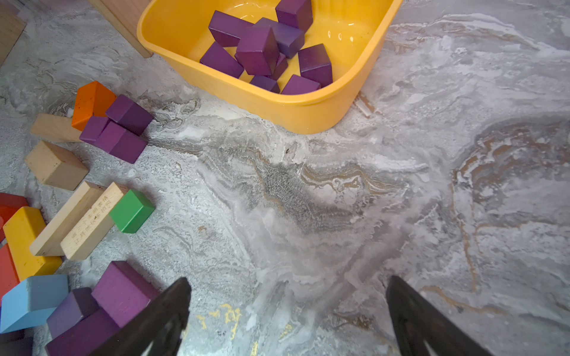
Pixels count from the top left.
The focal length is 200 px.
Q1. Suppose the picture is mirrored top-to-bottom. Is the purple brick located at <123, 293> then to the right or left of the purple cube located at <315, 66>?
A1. left

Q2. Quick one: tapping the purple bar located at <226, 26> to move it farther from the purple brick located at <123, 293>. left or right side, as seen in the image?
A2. left

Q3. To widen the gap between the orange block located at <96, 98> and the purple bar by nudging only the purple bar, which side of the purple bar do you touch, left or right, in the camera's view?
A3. left

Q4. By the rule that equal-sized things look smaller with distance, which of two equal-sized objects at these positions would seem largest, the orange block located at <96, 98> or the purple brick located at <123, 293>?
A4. the purple brick

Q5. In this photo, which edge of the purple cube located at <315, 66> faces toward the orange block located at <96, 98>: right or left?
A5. left

